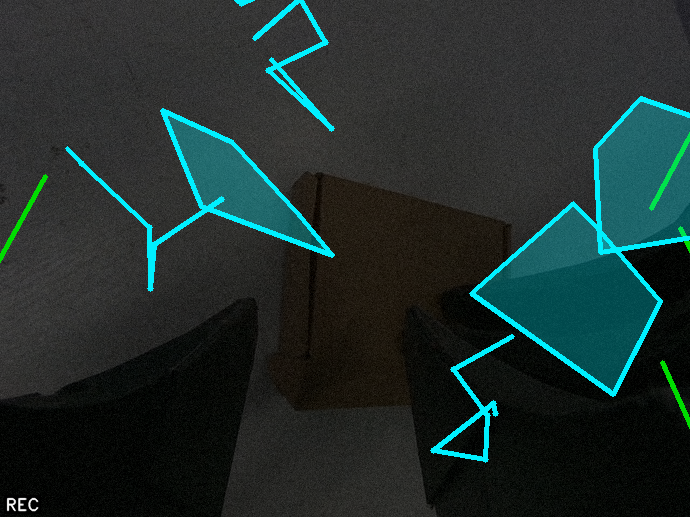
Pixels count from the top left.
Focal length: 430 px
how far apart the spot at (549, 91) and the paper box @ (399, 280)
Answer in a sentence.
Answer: The estimated distance from the paper box @ (399, 280) to the spot at (549, 91) is 23.2 cm.
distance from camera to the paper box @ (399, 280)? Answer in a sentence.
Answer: The estimated depth of the paper box @ (399, 280) from the camera is 20.8 cm.
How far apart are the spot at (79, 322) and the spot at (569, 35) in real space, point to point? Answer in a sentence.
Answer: The spot at (79, 322) and the spot at (569, 35) are 41.1 cm apart.
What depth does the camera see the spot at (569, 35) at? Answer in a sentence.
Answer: From the lens, the spot at (569, 35) is about 35.3 cm away.
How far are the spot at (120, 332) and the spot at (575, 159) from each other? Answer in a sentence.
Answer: The spot at (120, 332) and the spot at (575, 159) are 34.3 cm apart.
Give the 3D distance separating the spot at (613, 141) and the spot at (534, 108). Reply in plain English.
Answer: Straight-line distance, the spot at (613, 141) to the spot at (534, 108): 10.8 cm.
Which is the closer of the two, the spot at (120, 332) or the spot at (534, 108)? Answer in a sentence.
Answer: From the camera's viewpoint, the closer of the spot at (120, 332) and the spot at (534, 108) is the spot at (120, 332).
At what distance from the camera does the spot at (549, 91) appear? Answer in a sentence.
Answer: Seen from the camera, the spot at (549, 91) lies at a depth of 33.0 cm.
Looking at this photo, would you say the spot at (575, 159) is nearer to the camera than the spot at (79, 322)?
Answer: no
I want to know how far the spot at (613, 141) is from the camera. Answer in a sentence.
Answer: Seen from the camera, the spot at (613, 141) lies at a depth of 37.0 cm.
